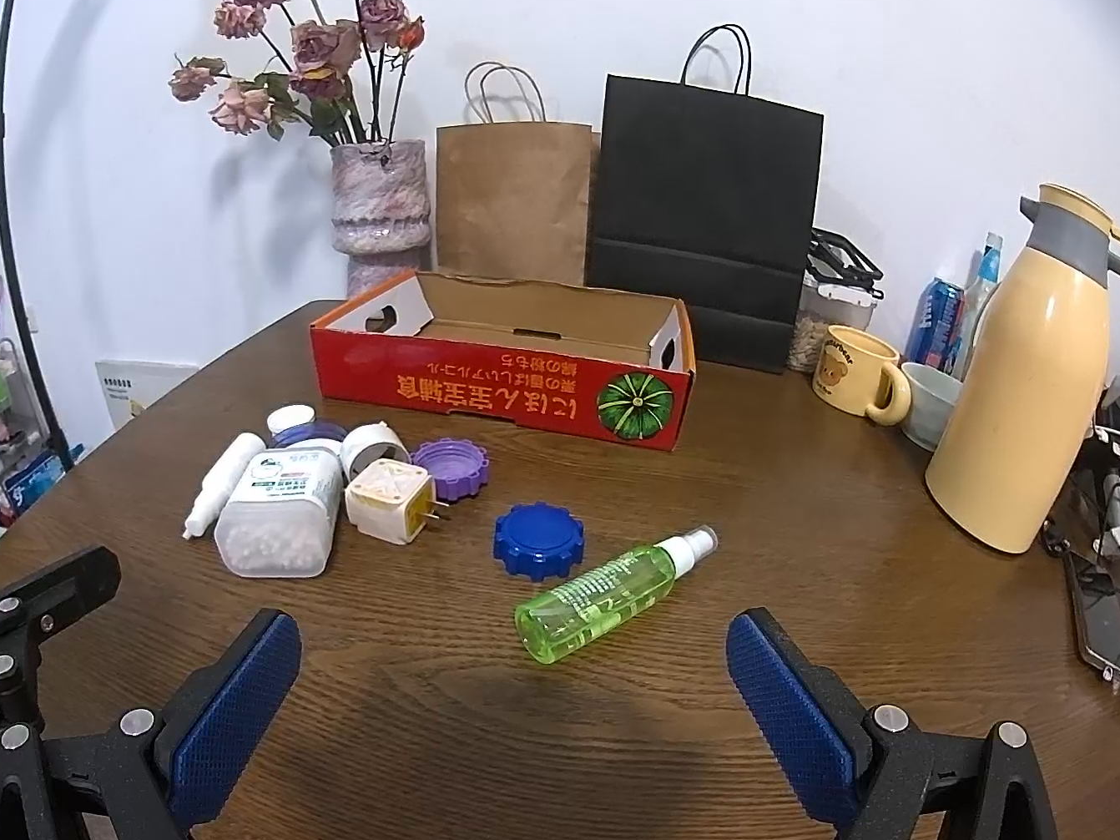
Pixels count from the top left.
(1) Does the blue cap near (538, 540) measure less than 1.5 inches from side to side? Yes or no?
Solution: no
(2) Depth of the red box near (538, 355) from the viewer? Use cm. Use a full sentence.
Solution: The camera sees the red box near (538, 355) at a depth of 37.9 centimetres.
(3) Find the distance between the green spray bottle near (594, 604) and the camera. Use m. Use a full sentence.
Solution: From the viewpoint of this photo, the green spray bottle near (594, 604) is 0.232 metres away.
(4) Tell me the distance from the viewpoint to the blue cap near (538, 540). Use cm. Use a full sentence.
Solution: In this image, the depth of the blue cap near (538, 540) is roughly 28.5 centimetres.
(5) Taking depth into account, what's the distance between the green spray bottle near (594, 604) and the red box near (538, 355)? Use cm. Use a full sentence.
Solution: Taking depth into account, the green spray bottle near (594, 604) and the red box near (538, 355) are 20.8 centimetres apart.
